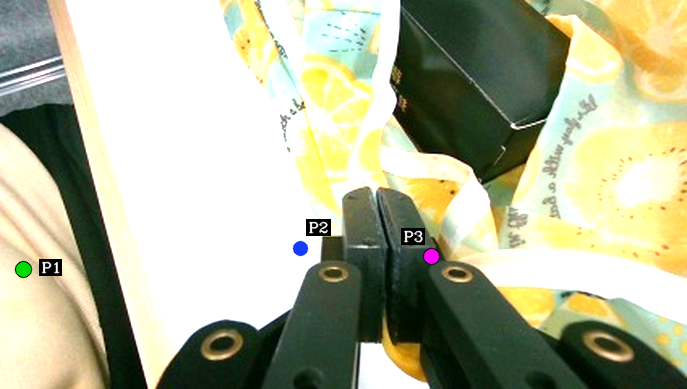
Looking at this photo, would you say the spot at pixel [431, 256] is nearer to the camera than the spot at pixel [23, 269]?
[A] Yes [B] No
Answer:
A
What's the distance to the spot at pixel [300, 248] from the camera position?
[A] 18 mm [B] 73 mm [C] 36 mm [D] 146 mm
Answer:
D
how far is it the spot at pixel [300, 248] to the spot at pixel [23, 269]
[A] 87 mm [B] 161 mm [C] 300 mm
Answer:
B
